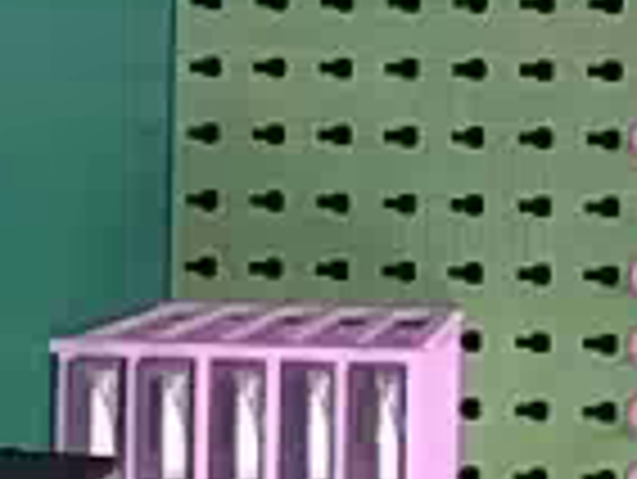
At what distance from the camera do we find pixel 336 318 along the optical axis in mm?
704

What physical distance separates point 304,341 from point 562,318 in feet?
0.65

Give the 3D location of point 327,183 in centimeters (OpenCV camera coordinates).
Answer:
(0.9, -4.2, 74.3)

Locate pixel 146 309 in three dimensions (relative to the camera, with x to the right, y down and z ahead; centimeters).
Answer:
(-11.5, 4.7, 75.3)

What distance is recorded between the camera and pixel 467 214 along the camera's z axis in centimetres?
71.4

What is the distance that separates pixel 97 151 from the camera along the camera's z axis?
67.2 centimetres

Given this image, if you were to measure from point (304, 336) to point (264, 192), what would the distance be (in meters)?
0.15

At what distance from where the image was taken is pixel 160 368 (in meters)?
0.62

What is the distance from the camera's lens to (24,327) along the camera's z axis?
0.62 meters

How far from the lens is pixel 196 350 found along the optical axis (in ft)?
2.02

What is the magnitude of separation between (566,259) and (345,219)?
166 mm

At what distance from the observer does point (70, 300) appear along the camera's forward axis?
656 mm

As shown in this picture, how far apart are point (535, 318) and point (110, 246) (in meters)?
0.29

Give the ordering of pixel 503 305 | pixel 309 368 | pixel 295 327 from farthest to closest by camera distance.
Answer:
pixel 503 305
pixel 295 327
pixel 309 368

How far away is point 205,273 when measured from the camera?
0.79m

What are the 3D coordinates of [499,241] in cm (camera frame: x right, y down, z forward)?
(13.2, 0.3, 71.1)

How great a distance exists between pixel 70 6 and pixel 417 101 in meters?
0.24

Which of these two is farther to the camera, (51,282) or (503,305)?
(503,305)

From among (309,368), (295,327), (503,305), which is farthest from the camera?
(503,305)

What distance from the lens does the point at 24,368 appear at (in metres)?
0.62

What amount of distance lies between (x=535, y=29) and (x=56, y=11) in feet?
1.03

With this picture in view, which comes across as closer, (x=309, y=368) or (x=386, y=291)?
(x=309, y=368)
